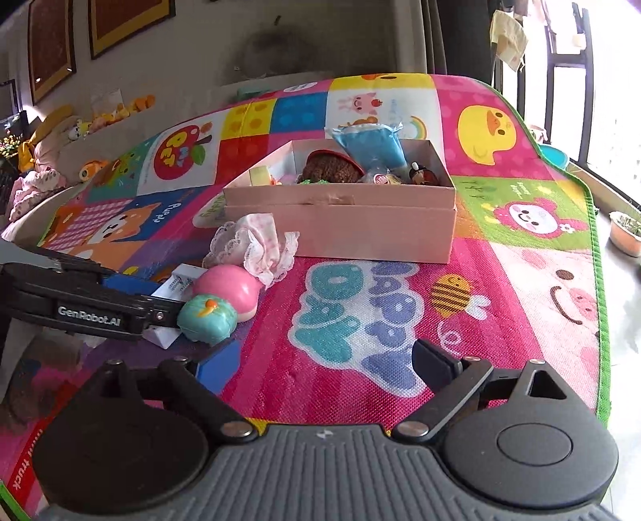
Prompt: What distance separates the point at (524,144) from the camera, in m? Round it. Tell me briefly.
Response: The camera is separated from the point at (524,144) by 0.41m.

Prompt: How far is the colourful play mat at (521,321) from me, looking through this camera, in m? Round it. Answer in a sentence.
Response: The range from the camera to the colourful play mat at (521,321) is 0.18m.

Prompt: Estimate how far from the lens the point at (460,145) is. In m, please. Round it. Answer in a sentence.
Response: In this image, the depth of the point at (460,145) is roughly 0.43m.

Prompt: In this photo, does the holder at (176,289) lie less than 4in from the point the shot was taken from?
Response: no

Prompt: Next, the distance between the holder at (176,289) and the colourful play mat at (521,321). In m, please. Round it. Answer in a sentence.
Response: The real-world distance between the holder at (176,289) and the colourful play mat at (521,321) is approximately 0.26m.

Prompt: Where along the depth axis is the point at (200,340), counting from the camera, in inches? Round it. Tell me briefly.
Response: The depth of the point at (200,340) is 7in.

